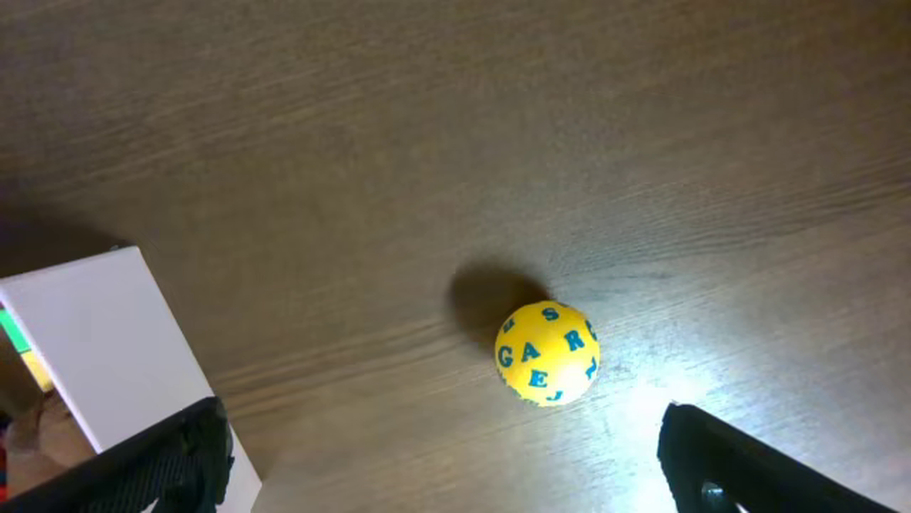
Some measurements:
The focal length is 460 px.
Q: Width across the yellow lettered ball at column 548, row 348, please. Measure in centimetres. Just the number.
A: 6.1
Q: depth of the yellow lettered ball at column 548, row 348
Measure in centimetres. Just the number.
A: 26.6
